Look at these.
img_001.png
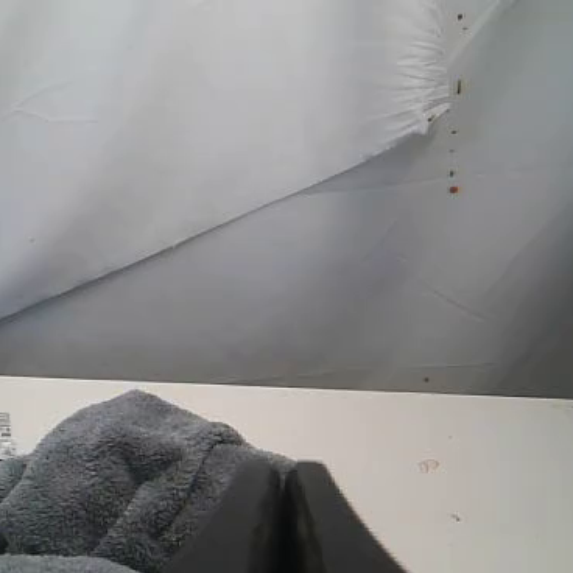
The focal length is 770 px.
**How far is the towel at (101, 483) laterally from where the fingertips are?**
9.3cm to the left

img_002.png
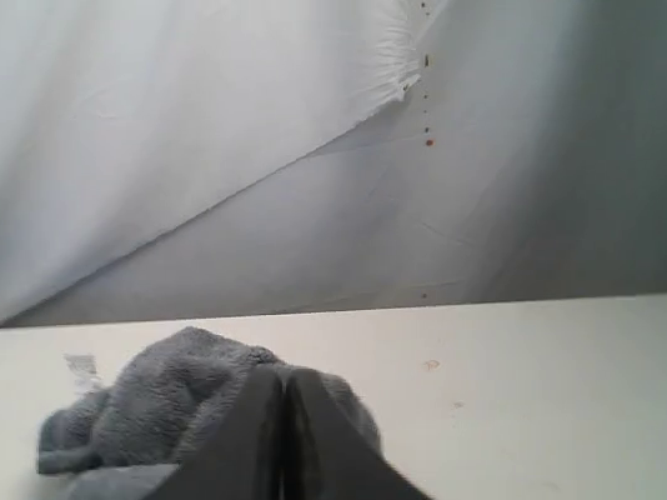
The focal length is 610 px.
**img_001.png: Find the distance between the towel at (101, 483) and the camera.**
Approximately 42.9cm

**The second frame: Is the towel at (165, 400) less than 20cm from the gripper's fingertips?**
No

